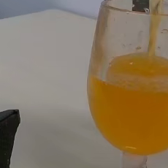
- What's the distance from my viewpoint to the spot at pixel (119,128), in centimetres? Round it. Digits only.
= 16
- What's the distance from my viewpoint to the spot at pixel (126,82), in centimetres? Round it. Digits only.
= 15
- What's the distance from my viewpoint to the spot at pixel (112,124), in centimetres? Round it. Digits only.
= 17
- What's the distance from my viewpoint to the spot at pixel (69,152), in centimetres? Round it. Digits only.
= 30
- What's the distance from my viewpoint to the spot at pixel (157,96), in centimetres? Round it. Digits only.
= 15
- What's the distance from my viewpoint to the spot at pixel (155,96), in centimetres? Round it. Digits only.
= 15
